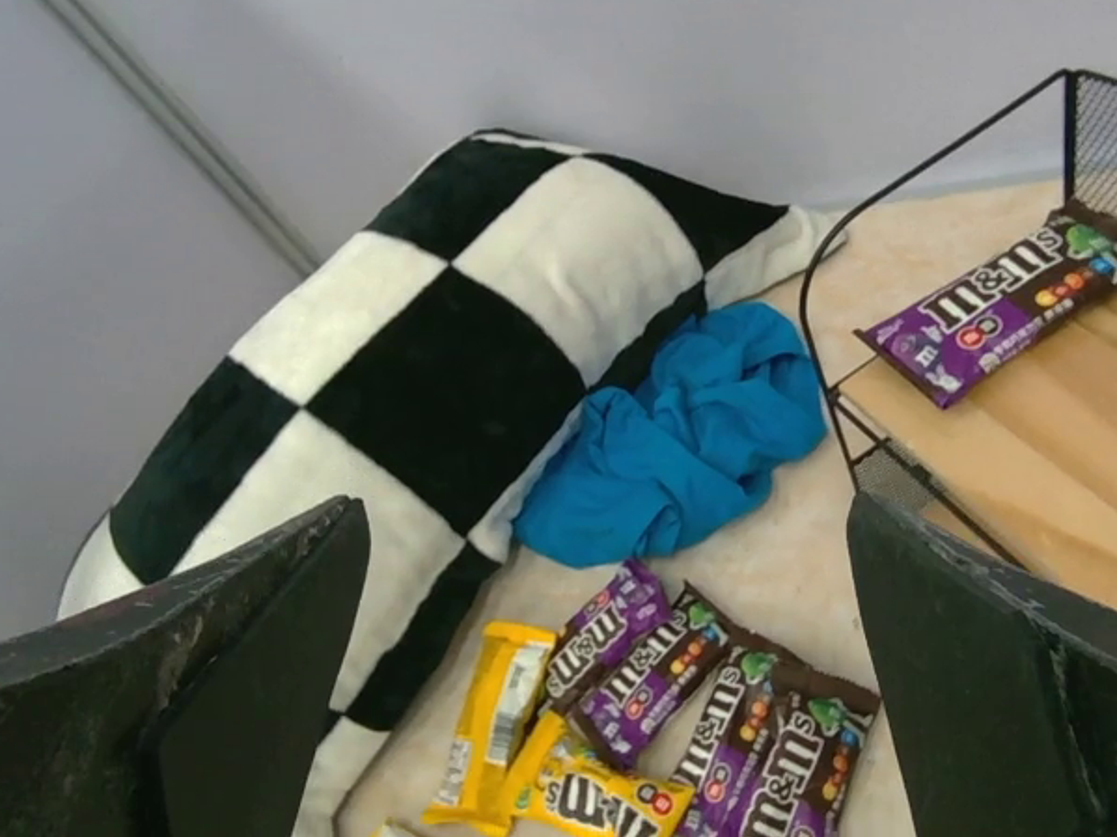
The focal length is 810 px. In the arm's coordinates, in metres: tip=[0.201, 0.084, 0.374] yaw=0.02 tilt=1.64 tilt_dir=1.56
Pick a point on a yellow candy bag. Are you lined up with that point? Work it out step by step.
Yellow candy bag: pixel (515, 644)
Going straight down, the gripper lands at: (841, 823)
Offset right in the picture ≈ -0.225 m
Offset up in the picture ≈ 0.183 m
Picture right, in the arm's axes = (cos(yaw), sin(yaw)) = (cos(0.02), sin(0.02)) = (1.000, 0.020)
Picture up, in the arm's axes = (-sin(yaw), cos(yaw)) = (-0.020, 1.000)
Move = offset right · picture right + offset up · picture up = -0.225 · (1.000, 0.020) + 0.183 · (-0.020, 1.000) = (-0.229, 0.178) m
Goal = tip + move = (0.201, 0.084) + (-0.229, 0.178) = (-0.028, 0.262) m
Distance to move = √((-0.229)² + 0.178²) = 0.290 m
Lined up (within 0.02 m)? 0.290 ≥ 0.02, so no
